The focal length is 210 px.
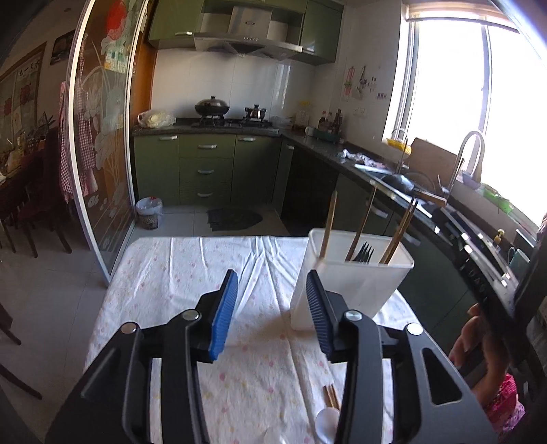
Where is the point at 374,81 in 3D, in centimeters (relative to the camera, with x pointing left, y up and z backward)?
(-83.2, 116.2, -125.6)

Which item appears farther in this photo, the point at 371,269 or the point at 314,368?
the point at 314,368

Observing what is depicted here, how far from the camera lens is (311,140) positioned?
1581mm

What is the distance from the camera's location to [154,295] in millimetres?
312

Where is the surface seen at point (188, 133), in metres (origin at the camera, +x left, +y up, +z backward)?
(0.662, 0.724, -1.473)

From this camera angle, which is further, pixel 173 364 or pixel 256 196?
pixel 256 196

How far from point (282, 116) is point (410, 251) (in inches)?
80.11

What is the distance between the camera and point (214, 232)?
1.698 m

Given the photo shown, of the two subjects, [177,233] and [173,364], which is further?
[177,233]

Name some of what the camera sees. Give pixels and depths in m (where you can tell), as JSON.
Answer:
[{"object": "white plastic utensil holder", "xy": [352, 283], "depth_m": 0.234}, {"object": "white spoon", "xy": [326, 422]}, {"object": "glass sliding door", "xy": [99, 143]}, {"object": "cloth-covered table", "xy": [191, 273], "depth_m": 0.374}, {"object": "black fork", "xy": [365, 252], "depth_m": 0.240}]

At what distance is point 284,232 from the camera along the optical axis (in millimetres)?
1798

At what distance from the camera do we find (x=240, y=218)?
6.301 feet

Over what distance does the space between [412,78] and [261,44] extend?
1266 millimetres

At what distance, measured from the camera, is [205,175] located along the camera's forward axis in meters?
1.726

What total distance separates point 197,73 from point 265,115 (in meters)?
0.884

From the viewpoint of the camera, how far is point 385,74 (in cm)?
113.1

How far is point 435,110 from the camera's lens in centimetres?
94.3

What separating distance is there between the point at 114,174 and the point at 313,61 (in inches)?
83.78
